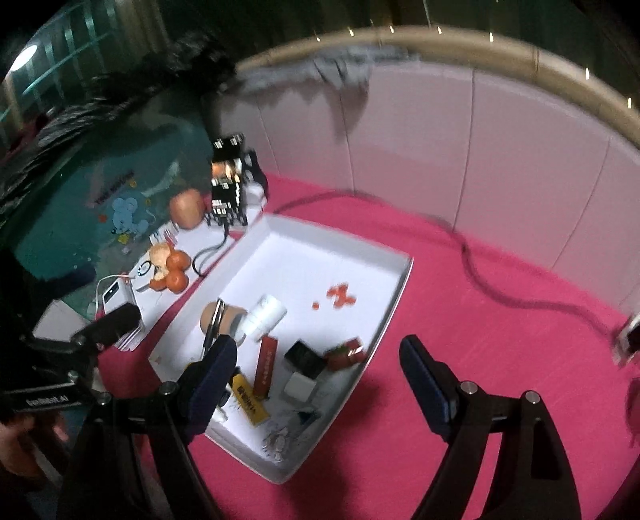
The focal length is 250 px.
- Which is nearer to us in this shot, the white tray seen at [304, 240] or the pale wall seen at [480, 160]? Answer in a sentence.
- The pale wall is closest.
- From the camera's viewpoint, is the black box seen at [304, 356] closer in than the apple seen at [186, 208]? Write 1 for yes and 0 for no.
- 1
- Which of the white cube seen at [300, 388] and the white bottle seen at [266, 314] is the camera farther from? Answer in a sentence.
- The white bottle is more distant.
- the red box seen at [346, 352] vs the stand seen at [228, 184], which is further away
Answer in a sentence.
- The stand, it's more distant.
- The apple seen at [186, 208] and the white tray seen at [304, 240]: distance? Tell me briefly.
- Straight line: 27.1 cm.
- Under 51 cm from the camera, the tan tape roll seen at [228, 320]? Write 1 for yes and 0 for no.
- 1
